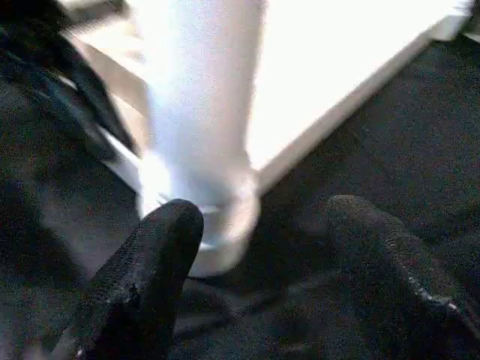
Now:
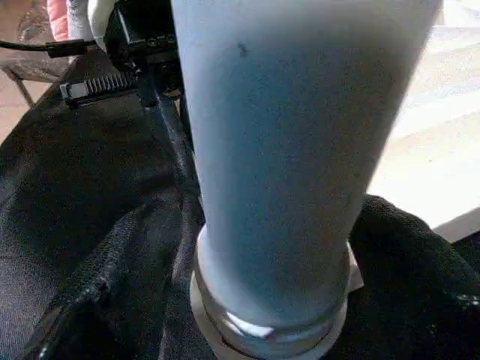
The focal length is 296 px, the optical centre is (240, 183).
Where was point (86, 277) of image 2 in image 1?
on the gripper
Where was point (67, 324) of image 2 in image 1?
on the gripper
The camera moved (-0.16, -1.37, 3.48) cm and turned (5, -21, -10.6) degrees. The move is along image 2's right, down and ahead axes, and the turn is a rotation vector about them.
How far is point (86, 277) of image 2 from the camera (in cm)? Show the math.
Same point in image 1: it moves with the camera, so can't triangulate
Estimated depth ≈ 6.2 cm
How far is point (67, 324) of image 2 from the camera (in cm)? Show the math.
Same point in image 1: it moves with the camera, so can't triangulate
Estimated depth ≈ 5.3 cm
